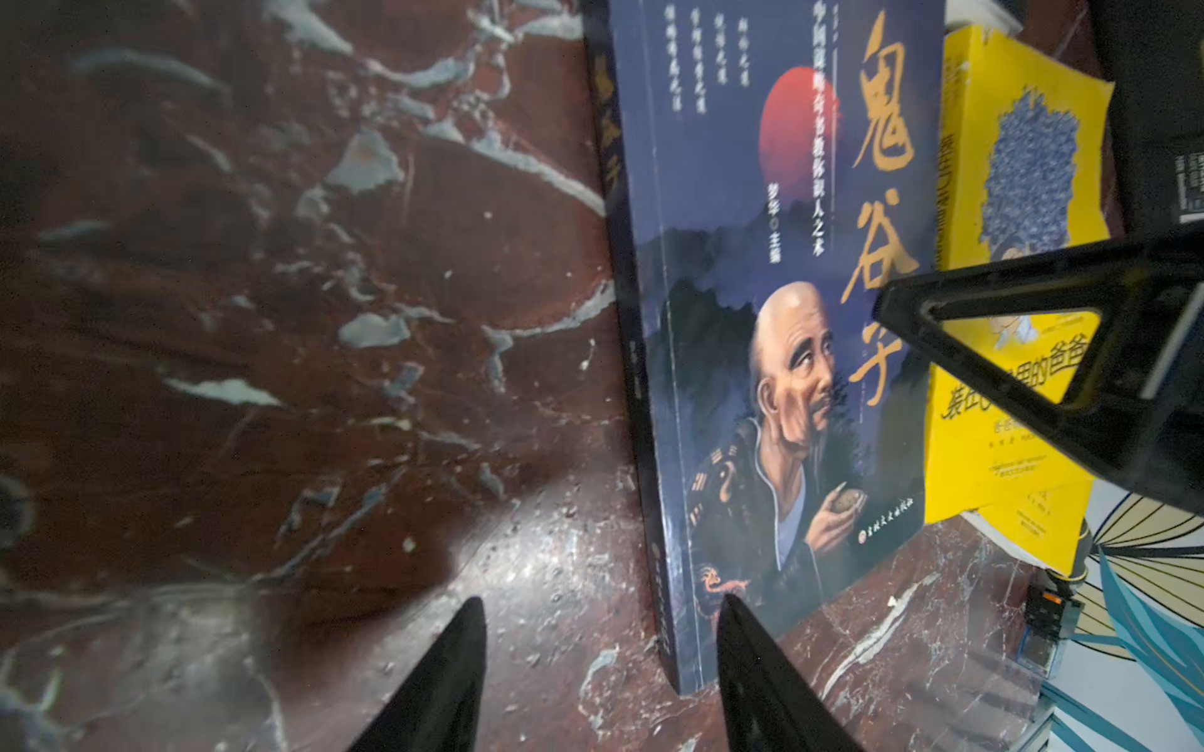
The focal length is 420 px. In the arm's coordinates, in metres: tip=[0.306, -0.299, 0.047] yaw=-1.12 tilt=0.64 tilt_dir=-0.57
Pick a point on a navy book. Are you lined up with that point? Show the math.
Navy book: pixel (767, 105)
Going straight down, the gripper lands at: (546, 551)
Gap right in the image ~ 0.063 m
Gap up in the image ~ 0.116 m
Image right, in the arm's axes = (cos(yaw), sin(yaw)) = (cos(-1.12), sin(-1.12)) = (0.436, -0.900)
Image up, in the arm's axes = (-sin(yaw), cos(yaw)) = (0.900, 0.436)
Move = gap right * image right + gap up * image up = 0.063 * (0.436, -0.900) + 0.116 * (0.900, 0.436) = (0.132, -0.006) m
Target = tip + move = (0.306, -0.299) + (0.132, -0.006) = (0.438, -0.305) m
Length of the move = sqrt(0.132**2 + (-0.006)**2) = 0.132 m
Lined up (within 0.02 m)? 0.132 >= 0.02, so no
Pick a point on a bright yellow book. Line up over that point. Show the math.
Bright yellow book: pixel (1026, 111)
Going straight down, the gripper lands at: (546, 551)
Gap right in the image ~ 0.245 m
Gap up in the image ~ 0.149 m
Image right, in the arm's axes = (cos(yaw), sin(yaw)) = (cos(-1.12), sin(-1.12)) = (0.436, -0.900)
Image up, in the arm's axes = (-sin(yaw), cos(yaw)) = (0.900, 0.436)
Move = gap right * image right + gap up * image up = 0.245 * (0.436, -0.900) + 0.149 * (0.900, 0.436) = (0.241, -0.156) m
Target = tip + move = (0.306, -0.299) + (0.241, -0.156) = (0.547, -0.455) m
Length of the move = sqrt(0.241**2 + (-0.156)**2) = 0.287 m
Lined up already (within 0.02 m)? 0.287 >= 0.02, so no
